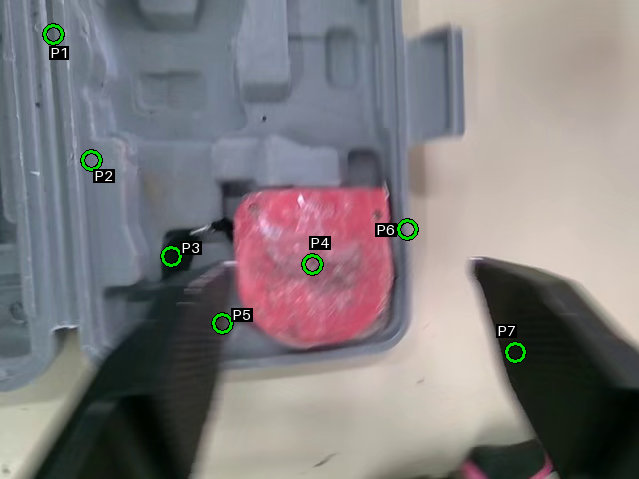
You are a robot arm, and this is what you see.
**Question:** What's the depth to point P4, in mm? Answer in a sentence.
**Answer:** Looking through the camera, point P4 is about 141 millimeters away.

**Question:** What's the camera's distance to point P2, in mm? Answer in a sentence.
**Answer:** The depth of point P2 is 135 millimeters.

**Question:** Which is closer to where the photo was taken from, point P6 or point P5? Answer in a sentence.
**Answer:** Out of point P6 and point P5, closest to the camera is point P5.

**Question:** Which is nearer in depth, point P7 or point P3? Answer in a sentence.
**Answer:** In the comparison between point P7 and point P3, the closer to the camera is point P7.

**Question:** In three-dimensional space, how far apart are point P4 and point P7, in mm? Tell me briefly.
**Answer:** Straight-line distance, point P4 to point P7: 76 millimeters.

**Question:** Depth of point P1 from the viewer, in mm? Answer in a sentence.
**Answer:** In camera coordinates, point P1 has a depth of 128 millimeters.

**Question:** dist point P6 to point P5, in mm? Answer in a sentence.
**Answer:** The distance separating point P6 and point P5 is roughly 91 millimeters.

